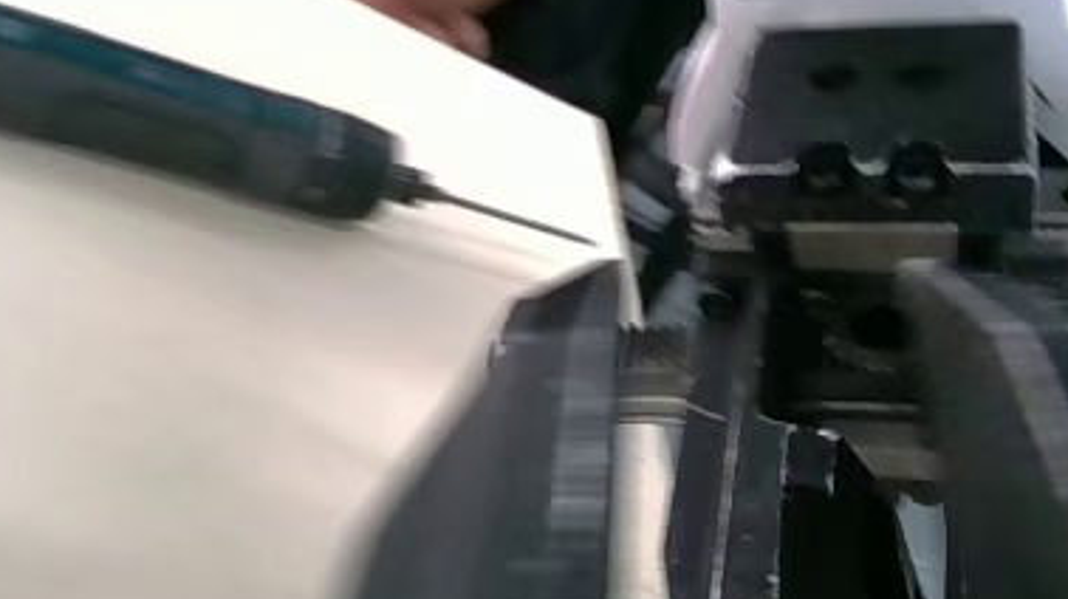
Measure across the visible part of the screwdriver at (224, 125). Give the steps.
Real size ≈ 3.6 cm
Endpoints: (208, 180), (238, 83)
Size in the image = √((238 - 208)² + (180 - 83)²) = 102 px
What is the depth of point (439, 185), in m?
0.49
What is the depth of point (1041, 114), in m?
0.15
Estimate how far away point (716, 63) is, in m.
0.15
